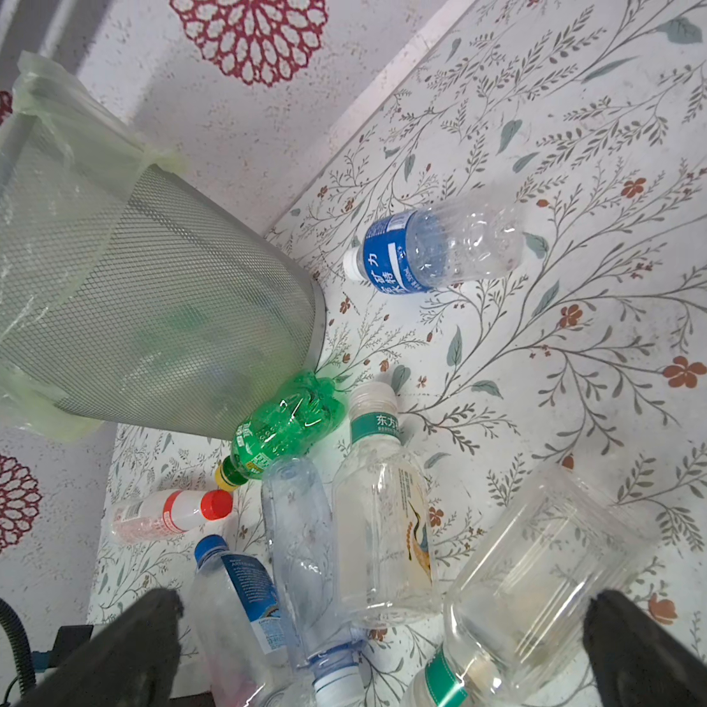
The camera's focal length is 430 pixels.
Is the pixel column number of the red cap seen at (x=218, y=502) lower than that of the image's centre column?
yes

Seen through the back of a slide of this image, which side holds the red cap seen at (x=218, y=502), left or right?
right

